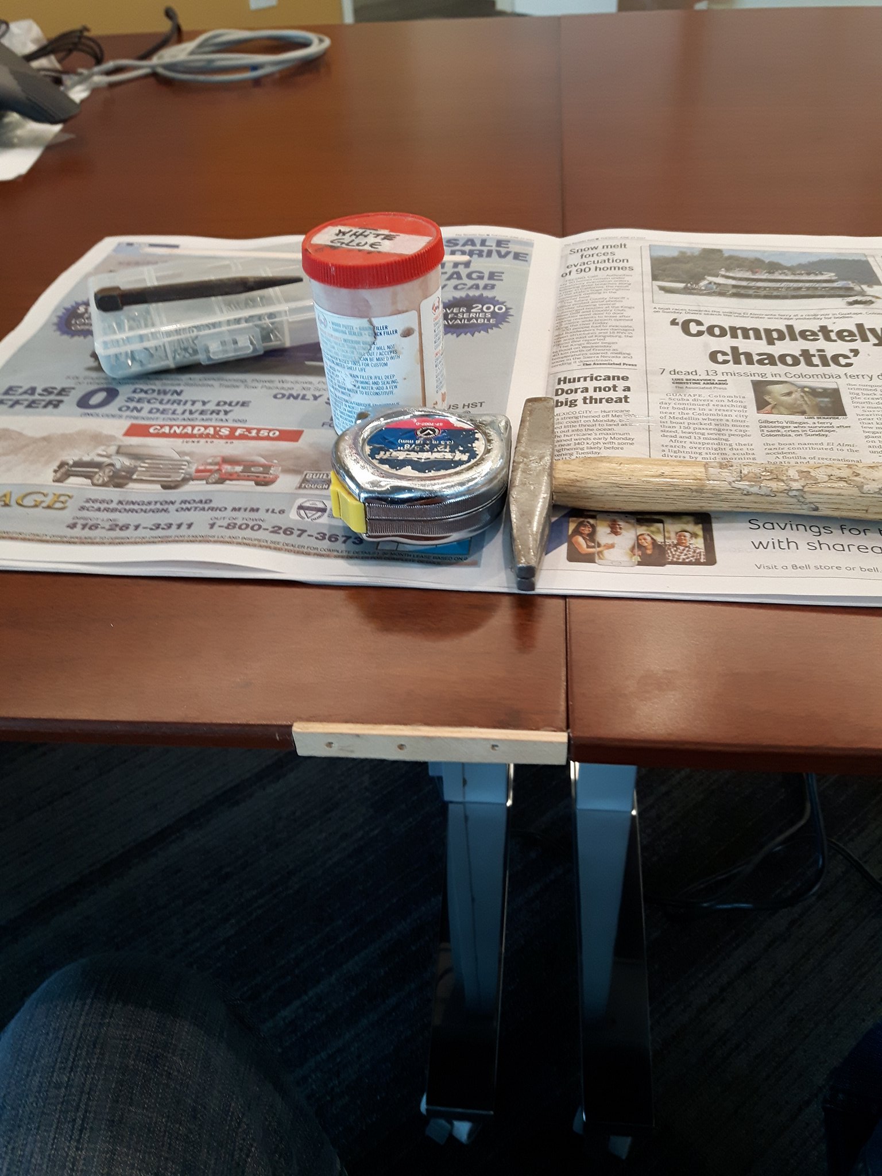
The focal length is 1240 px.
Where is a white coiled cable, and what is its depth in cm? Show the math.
Location: (212, 59)
Edge pixels: (70, 78), (329, 42)
Apparent span = √((329 - 70)² + (78 - 42)²) = 261 px
Physical span ≈ 25.1 cm
Distance = focal length × physical span / apparent span = 1240 × 25.1 / 261 = 119.2 cm
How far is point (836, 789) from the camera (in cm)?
122.1
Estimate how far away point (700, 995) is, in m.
1.052
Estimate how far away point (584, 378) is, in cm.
69.5
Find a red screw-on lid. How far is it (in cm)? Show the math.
Location: (372, 250)
Edge pixels: (304, 256), (444, 243)
Apparent span = √((444 - 304)² + (256 - 243)²) = 141 px
Physical span ≈ 6.6 cm
Distance = focal length × physical span / apparent span = 1240 × 6.6 / 141 = 58.0 cm
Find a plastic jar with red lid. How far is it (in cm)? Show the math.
Location: (379, 312)
Edge pixels: (372, 213), (386, 406)
Apparent span = √((386 - 372)² + (406 - 213)²) = 194 px
Physical span ≈ 9.3 cm
Distance = focal length × physical span / apparent span = 1240 × 9.3 / 194 = 59.4 cm
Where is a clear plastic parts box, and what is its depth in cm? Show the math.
Location: (198, 313)
Edge pixels: (92, 325), (310, 299)
Apparent span = √((310 - 92)² + (325 - 299)²) = 220 px
Physical span ≈ 13.1 cm
Distance = focal length × physical span / apparent span = 1240 × 13.1 / 220 = 73.8 cm
